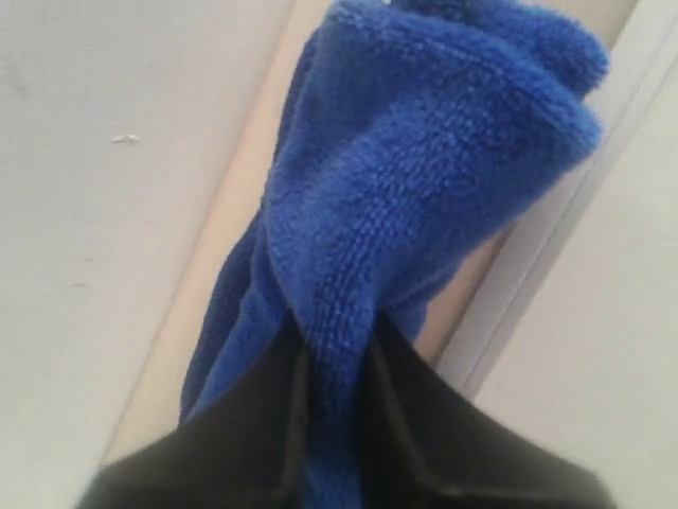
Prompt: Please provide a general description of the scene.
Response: A blue, fluffy cloth resembling a towel occupies the centre of the view, with the dark, blurred fingers of a gripper at the bottom edge. Behind it are pale, whitish surfaces on either side, with a tan or beige strip running diagonally between them.

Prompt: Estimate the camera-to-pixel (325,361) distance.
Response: 10.1 cm

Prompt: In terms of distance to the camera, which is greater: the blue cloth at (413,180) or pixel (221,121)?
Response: pixel (221,121)

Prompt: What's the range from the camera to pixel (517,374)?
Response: 15.8 cm

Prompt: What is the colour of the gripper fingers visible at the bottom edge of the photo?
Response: The gripper fingers appear dark grey or black.

